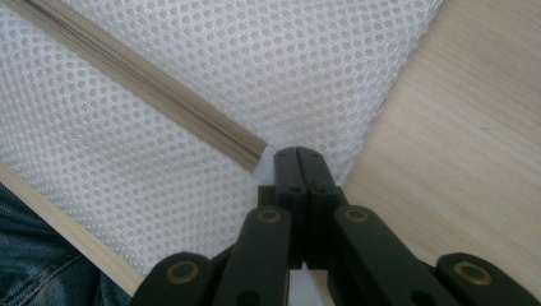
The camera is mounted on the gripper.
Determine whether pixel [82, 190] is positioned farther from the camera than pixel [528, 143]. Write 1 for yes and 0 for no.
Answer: 1
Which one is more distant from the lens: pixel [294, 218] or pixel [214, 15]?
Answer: pixel [214, 15]
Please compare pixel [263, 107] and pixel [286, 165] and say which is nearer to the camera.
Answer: pixel [286, 165]
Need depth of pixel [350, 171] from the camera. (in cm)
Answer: 11.1 centimeters
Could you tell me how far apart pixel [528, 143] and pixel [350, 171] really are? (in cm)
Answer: 6.5 centimeters
